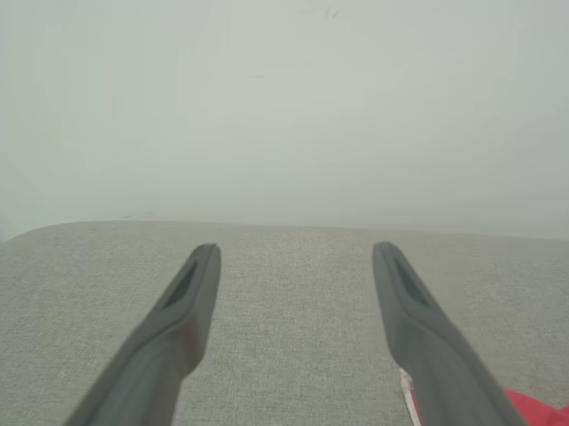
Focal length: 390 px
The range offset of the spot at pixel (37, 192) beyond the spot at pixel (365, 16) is 18.5 cm.
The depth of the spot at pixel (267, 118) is 64.1 cm.
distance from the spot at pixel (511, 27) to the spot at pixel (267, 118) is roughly 39.1 cm
